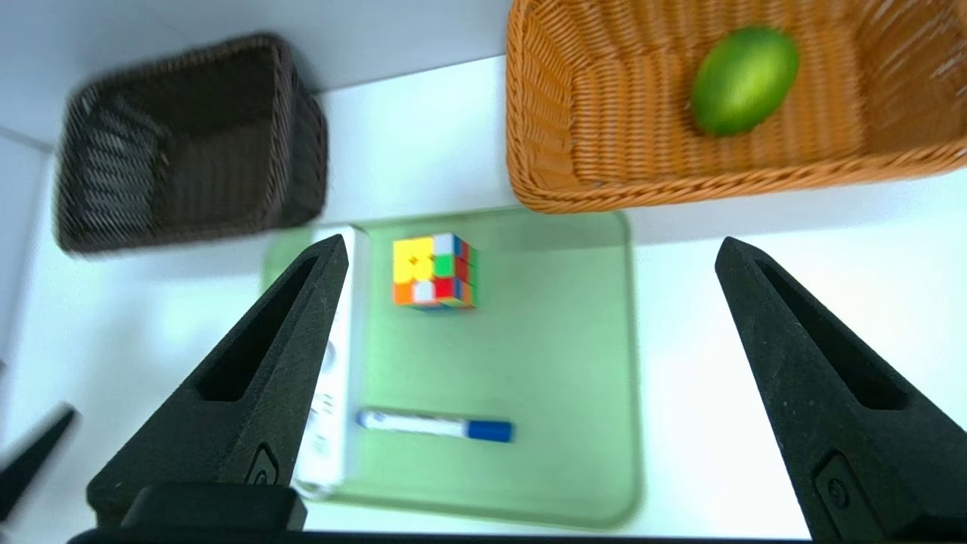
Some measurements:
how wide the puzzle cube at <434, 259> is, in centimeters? Roughly 7 cm.
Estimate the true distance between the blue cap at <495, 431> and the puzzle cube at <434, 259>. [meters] My estimate is 0.15 m.
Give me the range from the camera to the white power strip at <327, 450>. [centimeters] Approximately 44 cm.
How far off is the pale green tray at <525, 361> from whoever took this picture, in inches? Roughly 17 in.
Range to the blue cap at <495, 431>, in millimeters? Roughly 410 mm from the viewpoint.
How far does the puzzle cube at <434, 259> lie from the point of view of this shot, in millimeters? Somewhere near 410 mm.
